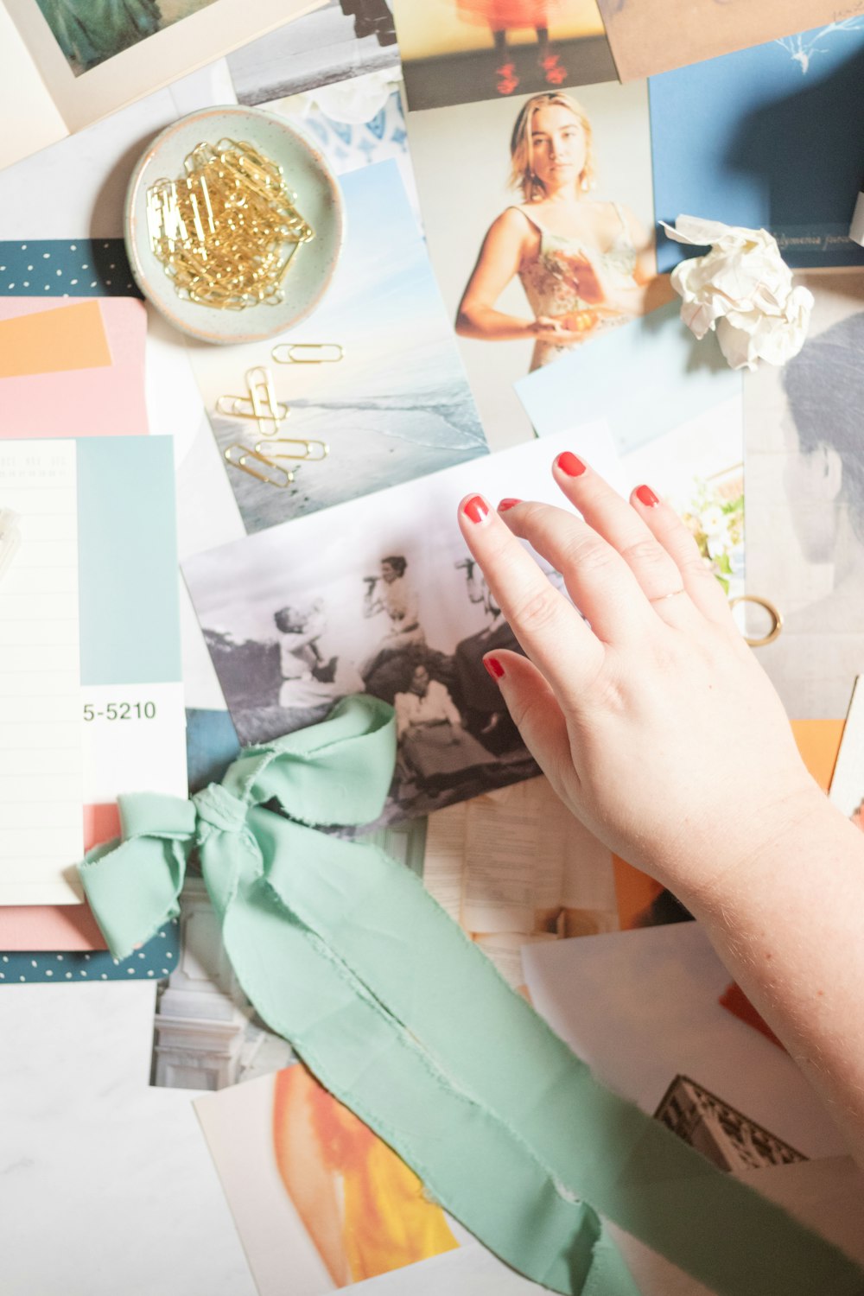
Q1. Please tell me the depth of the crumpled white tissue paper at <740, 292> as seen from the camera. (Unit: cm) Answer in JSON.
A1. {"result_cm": 49.3}

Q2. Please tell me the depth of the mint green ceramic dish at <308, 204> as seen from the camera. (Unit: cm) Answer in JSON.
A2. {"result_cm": 49.9}

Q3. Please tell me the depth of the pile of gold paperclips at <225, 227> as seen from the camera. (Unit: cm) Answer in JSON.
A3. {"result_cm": 49.7}

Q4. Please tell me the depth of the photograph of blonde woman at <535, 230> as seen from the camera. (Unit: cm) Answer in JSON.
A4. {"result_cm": 51.1}

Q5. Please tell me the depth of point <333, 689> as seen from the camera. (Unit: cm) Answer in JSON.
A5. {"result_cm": 52.0}

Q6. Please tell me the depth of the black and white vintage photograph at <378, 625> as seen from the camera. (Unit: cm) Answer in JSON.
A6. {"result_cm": 51.7}

